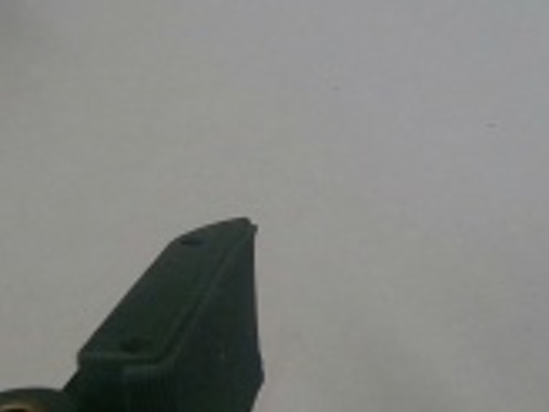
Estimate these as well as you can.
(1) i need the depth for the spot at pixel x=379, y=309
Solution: 18.0 centimetres.
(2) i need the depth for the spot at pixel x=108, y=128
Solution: 26.0 centimetres.
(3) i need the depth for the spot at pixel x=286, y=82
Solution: 25.4 centimetres.
